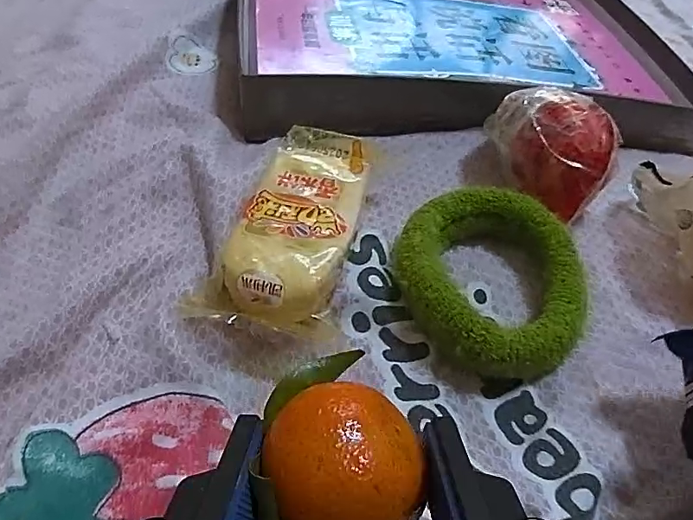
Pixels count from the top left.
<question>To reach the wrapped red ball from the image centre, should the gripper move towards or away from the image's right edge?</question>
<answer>Towards.</answer>
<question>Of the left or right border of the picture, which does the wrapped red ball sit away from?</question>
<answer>Left.</answer>
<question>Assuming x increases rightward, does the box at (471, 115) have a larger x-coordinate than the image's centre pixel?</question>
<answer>Yes.</answer>
